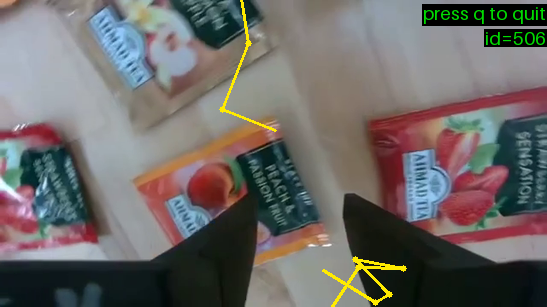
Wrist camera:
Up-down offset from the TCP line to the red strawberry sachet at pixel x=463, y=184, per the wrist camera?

Roughly 0.4 cm up.

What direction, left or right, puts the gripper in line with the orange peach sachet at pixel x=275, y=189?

Left, no doubt.

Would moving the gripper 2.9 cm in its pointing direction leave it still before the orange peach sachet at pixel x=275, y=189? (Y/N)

N

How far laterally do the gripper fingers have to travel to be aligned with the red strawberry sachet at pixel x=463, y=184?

Around 6.7 cm right.

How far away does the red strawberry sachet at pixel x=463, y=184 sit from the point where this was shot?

11.4 cm from the camera.

